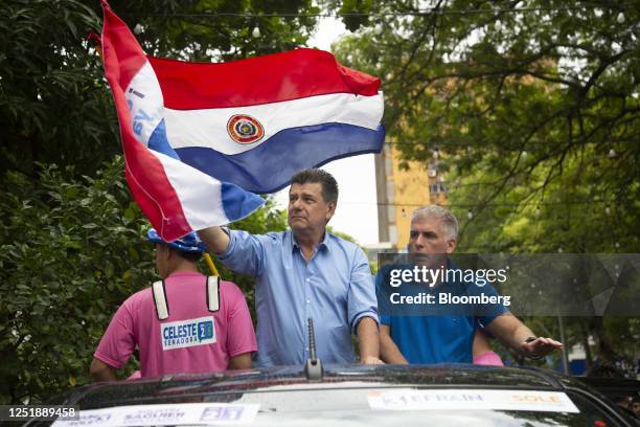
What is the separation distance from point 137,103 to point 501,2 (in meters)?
11.1

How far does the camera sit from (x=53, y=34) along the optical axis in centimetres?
795

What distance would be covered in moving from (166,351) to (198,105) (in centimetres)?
216

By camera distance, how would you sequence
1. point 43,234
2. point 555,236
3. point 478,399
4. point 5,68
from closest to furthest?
point 478,399 < point 43,234 < point 5,68 < point 555,236

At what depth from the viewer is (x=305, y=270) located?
5109 mm

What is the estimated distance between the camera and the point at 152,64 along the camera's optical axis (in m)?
6.45

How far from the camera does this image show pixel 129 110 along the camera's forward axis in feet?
17.6

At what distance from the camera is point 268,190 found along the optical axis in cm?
646

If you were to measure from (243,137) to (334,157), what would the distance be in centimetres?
54

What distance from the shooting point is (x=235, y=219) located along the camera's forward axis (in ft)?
15.8

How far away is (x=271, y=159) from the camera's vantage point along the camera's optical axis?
6.37 metres

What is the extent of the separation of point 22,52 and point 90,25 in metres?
0.51

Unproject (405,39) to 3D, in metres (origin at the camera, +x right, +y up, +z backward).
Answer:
(1.27, 2.59, -16.88)

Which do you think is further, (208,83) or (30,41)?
(30,41)

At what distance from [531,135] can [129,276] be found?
12137 millimetres

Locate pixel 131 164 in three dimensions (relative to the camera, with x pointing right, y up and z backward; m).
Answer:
(-0.82, 0.21, -4.95)

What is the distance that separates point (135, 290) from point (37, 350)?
38.5 inches

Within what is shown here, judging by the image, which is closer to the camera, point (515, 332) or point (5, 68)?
point (515, 332)

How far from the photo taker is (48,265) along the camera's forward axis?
5.91m

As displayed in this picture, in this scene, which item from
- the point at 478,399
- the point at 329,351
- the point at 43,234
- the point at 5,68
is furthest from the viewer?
the point at 5,68

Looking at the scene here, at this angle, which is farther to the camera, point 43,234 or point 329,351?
point 43,234

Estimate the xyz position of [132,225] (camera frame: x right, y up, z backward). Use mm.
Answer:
(-1183, -76, -7160)

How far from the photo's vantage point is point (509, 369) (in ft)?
10.7
